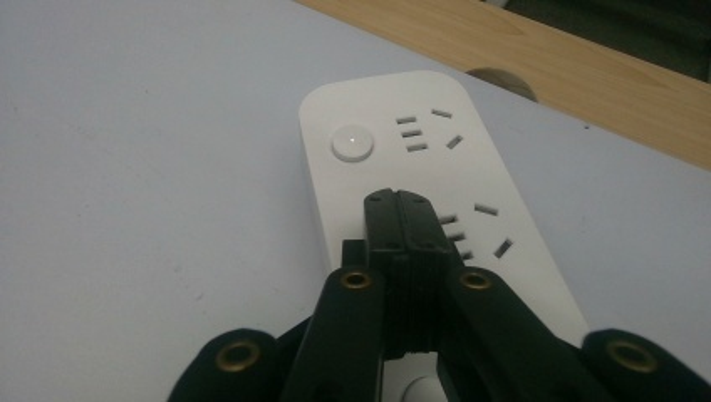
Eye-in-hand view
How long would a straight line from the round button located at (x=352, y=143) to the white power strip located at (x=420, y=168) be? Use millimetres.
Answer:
~25 millimetres
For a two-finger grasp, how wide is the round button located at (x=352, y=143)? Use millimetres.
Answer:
My estimate is 15 millimetres.
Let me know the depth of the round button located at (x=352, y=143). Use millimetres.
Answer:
Close to 126 millimetres.
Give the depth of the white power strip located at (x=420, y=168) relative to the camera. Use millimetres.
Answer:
126 millimetres, roughly.
